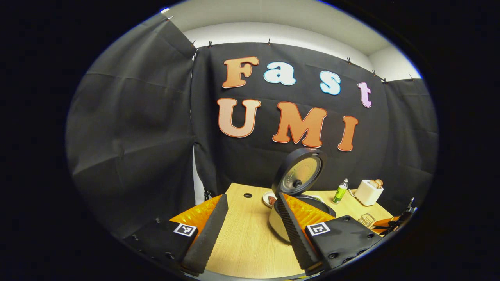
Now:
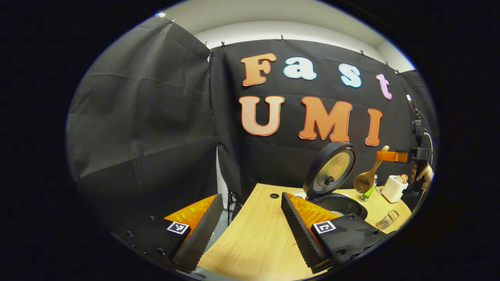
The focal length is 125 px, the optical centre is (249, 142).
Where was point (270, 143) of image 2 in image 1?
[245, 145]
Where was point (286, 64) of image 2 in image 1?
[268, 68]
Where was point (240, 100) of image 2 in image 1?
[219, 101]
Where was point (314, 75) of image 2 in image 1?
[293, 80]
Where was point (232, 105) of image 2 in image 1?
[210, 106]
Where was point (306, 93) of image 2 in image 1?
[283, 99]
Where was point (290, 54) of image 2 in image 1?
[273, 58]
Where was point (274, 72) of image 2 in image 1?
[255, 76]
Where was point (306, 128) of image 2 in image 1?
[280, 132]
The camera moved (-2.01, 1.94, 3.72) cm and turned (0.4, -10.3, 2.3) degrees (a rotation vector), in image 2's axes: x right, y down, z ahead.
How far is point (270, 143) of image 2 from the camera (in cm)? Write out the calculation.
Match in image 1: (245, 145)
Lens distortion: small
Without the rotation = (245, 145) rotated by (-0.4, 10.3, -2.3) degrees = (268, 146)
Disparity in y = 146 − 143 = 3 px, too small to triangulate
Depth ≈ 89.6 cm
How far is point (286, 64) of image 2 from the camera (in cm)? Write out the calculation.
Match in image 1: (268, 68)
Lens distortion: too large to triangulate
Depth ≈ 73.9 cm
